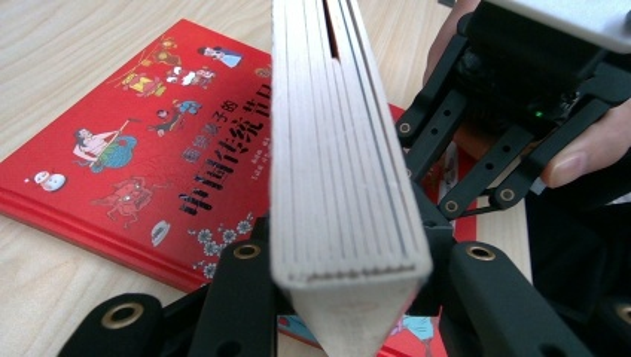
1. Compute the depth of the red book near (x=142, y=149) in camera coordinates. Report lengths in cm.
17.5
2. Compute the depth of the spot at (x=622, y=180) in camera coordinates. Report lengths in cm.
36.7
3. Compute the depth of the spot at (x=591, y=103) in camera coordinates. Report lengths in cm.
12.4
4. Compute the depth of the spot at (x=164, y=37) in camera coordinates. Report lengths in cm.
22.9
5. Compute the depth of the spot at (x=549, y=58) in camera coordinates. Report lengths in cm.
11.5
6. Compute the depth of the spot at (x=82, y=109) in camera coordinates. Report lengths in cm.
18.0
